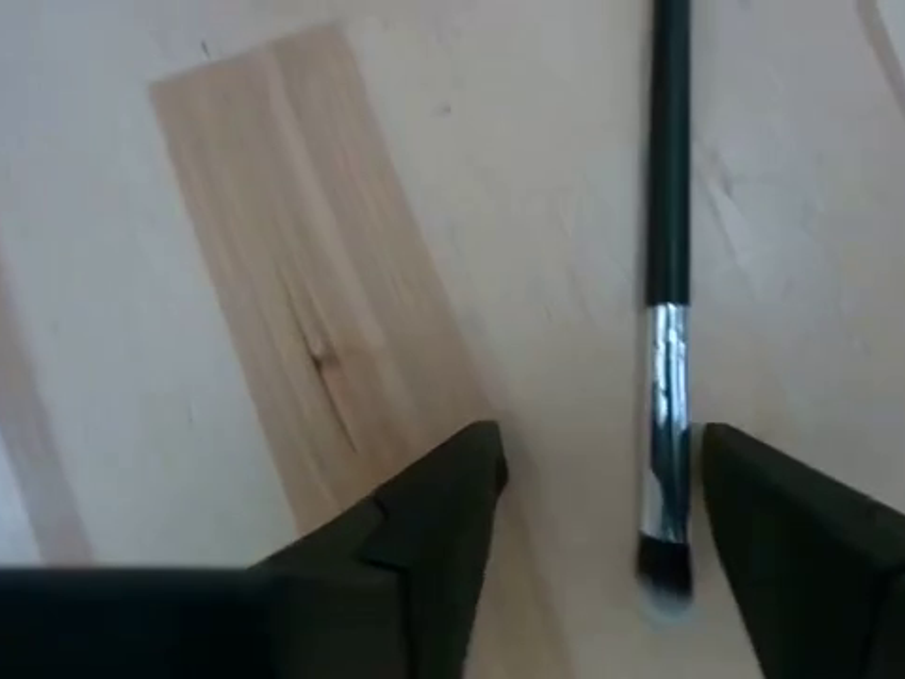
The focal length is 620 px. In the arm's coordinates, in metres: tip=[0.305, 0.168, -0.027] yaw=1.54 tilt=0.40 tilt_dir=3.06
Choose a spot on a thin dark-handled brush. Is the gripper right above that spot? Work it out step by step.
Thin dark-handled brush: pixel (666, 225)
Going straight down, the gripper lands at: (600, 448)
Offset right in the image ≈ 0.008 m
Offset up in the image ≈ 0.035 m
Image right, in the arm's axes = (cos(yaw), sin(yaw)) = (cos(1.54), sin(1.54)) = (0.031, 1.000)
Image up, in the arm's axes = (-sin(yaw), cos(yaw)) = (-1.000, 0.031)
Move = offset right · image right + offset up · image up = 0.008 · (0.031, 1.000) + 0.035 · (-1.000, 0.031) = (-0.035, 0.009) m
Target = tip + move = (0.305, 0.168) + (-0.035, 0.009) = (0.270, 0.177) m
Distance to move = √((-0.035)² + 0.009²) = 0.036 m
Lined up (within 0.02 m)? 0.036 ≥ 0.02, so no
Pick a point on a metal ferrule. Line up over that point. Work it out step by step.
Metal ferrule: pixel (664, 408)
Going straight down, the gripper lands at: (600, 448)
Offset right in the image ≈ 0.008 m
Offset up in the image ≈ 0.008 m
Image right, in the arm's axes = (cos(yaw), sin(yaw)) = (cos(1.54), sin(1.54)) = (0.031, 1.000)
Image up, in the arm's axes = (-sin(yaw), cos(yaw)) = (-1.000, 0.031)
Move = offset right · image right + offset up · image up = 0.008 · (0.031, 1.000) + 0.008 · (-1.000, 0.031) = (-0.008, 0.008) m
Target = tip + move = (0.305, 0.168) + (-0.008, 0.008) = (0.297, 0.176) m
Distance to move = √((-0.008)² + 0.008²) = 0.011 m
Already lined up (within 0.02 m)? 0.011 < 0.02, so yes
